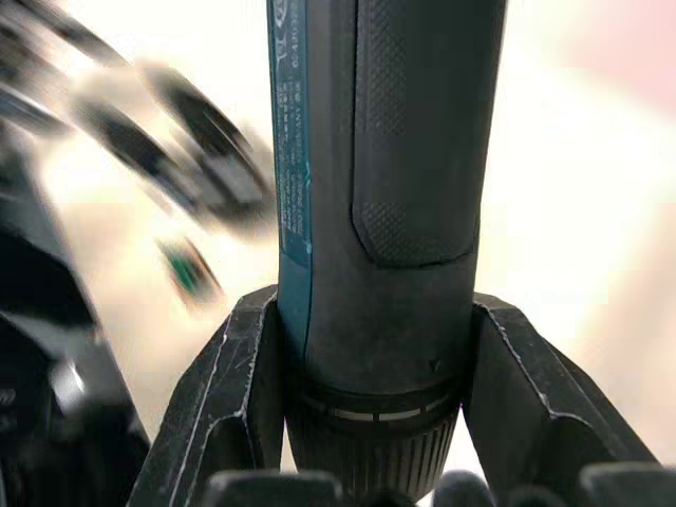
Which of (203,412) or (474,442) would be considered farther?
(474,442)

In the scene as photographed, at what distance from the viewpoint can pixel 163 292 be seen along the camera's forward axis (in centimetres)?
32.7

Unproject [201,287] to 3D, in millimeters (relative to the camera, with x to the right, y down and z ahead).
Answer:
(-105, 29, 315)

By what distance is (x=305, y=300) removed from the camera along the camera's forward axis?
0.070 metres

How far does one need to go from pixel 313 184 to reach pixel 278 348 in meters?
0.035

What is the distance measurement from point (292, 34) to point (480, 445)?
0.252 feet

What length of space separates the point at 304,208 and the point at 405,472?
0.185 feet

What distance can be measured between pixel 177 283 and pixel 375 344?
28.9cm

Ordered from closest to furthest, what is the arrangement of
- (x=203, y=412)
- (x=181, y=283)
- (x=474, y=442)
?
(x=203, y=412) → (x=474, y=442) → (x=181, y=283)

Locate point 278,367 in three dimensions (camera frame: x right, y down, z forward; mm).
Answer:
(-12, 23, 80)

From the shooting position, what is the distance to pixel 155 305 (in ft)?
1.069

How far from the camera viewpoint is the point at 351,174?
0.060 meters

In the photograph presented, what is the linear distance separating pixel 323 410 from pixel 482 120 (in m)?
0.055

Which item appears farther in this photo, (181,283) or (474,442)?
(181,283)

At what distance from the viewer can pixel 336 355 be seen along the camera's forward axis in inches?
2.75

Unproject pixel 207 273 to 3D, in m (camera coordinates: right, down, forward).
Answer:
(-0.100, 0.018, 0.317)

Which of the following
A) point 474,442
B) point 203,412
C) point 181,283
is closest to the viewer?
point 203,412

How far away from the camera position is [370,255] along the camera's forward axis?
0.063 metres

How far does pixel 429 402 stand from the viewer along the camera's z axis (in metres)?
0.075

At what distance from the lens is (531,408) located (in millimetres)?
60

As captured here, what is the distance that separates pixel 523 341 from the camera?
2.68 inches

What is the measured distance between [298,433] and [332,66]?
6.9cm
